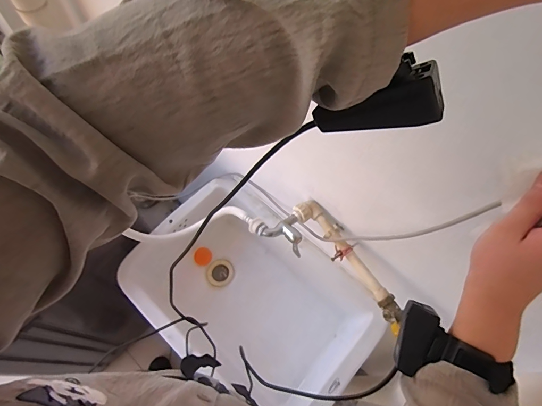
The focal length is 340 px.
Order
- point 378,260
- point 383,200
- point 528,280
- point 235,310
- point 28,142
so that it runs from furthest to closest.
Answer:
point 235,310 → point 378,260 → point 383,200 → point 528,280 → point 28,142

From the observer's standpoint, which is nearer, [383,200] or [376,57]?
[376,57]

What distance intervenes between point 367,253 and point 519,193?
402mm

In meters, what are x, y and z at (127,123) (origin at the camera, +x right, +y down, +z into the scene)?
(-0.075, -0.042, 0.178)

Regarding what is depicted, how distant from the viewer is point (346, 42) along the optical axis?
137mm

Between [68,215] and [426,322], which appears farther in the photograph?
[426,322]

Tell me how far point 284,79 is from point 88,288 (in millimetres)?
1445

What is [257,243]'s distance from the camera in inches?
42.02

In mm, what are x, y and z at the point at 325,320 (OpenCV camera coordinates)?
(157, 335, 989)

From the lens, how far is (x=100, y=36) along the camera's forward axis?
0.545ft

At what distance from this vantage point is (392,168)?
19.84 inches

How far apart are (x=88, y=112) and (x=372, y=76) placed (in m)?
0.142

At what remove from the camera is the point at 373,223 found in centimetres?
62.3

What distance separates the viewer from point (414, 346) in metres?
0.353

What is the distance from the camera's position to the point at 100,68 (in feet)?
0.544

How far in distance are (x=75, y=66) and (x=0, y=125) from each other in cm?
4.4

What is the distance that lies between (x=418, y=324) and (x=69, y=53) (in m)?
0.370

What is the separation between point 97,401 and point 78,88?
22.3cm

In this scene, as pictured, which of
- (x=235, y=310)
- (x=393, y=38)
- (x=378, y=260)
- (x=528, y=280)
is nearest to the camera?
(x=393, y=38)

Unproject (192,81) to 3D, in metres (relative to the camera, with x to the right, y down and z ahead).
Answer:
(-0.038, -0.060, 0.166)

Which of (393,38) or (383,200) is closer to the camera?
(393,38)

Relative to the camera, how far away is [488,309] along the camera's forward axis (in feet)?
1.047

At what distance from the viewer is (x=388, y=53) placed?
147mm
